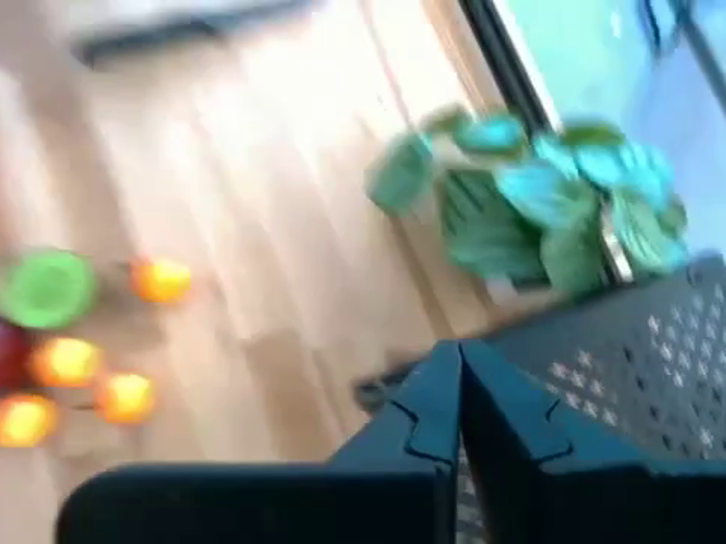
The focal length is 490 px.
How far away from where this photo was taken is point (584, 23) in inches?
59.24

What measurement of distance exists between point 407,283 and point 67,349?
228 millimetres

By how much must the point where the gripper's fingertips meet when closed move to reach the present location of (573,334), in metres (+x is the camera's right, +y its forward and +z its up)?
(0.086, 0.134, -0.014)

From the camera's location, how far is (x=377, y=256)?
383 millimetres

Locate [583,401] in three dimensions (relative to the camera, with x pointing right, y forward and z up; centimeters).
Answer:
(11.1, 23.4, -6.5)

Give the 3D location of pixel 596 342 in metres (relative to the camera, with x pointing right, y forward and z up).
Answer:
(0.121, 0.241, -0.037)

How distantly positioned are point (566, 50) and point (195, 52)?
4.674 ft

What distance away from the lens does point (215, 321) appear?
1.183 feet

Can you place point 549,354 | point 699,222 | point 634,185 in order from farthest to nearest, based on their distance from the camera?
point 699,222
point 634,185
point 549,354

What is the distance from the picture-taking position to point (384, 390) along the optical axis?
359mm

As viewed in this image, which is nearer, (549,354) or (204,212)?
(549,354)

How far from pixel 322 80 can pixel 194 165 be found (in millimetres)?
124

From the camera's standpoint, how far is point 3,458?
330mm

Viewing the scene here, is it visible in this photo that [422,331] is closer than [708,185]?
Yes

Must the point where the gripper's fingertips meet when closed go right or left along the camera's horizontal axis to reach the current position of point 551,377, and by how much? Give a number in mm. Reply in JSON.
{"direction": "right", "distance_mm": 71}

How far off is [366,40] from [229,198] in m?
0.182

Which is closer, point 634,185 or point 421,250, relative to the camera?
point 634,185

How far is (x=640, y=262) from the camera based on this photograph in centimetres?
24.9

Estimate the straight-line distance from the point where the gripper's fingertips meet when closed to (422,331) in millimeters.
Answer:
270

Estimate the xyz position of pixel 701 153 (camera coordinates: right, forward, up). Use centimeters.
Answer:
(109.1, 145.7, 38.5)

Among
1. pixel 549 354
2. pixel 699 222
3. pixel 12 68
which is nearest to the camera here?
pixel 549 354

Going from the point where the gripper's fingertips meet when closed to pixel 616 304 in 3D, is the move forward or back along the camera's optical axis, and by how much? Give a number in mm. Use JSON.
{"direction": "forward", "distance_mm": 139}

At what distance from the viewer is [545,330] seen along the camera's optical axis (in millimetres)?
241

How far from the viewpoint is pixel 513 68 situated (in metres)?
0.417

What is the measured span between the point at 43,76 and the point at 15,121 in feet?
0.130

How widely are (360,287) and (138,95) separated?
222 mm

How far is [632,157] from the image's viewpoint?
0.923 feet
